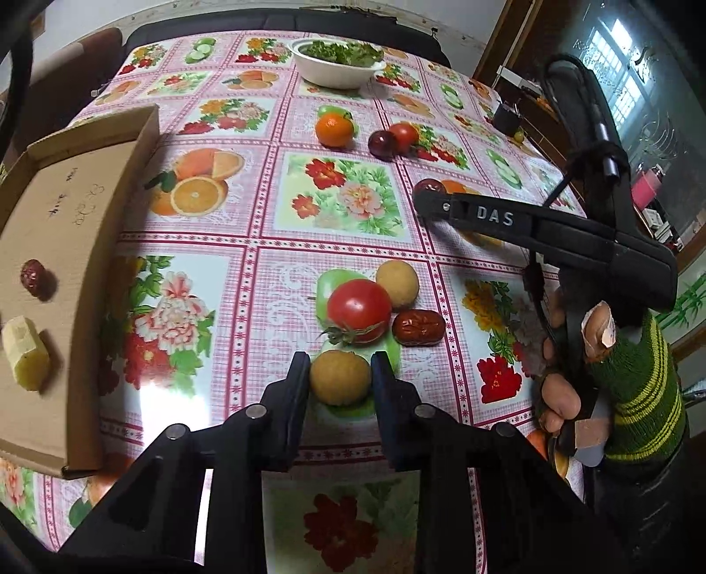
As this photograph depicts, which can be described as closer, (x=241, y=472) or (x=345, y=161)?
(x=241, y=472)

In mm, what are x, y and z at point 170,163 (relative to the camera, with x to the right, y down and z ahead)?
(-148, -110, 185)

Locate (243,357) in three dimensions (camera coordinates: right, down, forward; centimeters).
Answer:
(-4.8, 3.4, 12.7)

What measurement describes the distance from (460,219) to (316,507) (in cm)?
15.2

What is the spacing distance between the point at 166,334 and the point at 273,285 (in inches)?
2.64

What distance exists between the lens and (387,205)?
207 mm

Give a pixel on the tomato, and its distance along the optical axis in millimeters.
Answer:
[360,309], 126 millimeters

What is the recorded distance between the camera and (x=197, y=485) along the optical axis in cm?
5.7

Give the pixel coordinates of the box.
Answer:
(88, 247)

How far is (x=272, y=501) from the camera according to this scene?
93 mm

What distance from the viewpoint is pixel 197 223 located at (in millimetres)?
161

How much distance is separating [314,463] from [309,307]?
3.24 inches

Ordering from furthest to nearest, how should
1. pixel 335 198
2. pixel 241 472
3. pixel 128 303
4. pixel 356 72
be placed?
pixel 356 72 → pixel 335 198 → pixel 128 303 → pixel 241 472

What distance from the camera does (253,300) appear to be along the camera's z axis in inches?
5.68

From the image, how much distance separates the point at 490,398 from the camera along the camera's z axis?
0.457 ft

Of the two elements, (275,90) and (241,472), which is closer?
(241,472)

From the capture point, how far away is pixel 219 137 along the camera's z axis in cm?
21.4

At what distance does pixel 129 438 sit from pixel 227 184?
0.18 meters

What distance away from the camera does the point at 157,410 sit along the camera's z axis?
102mm
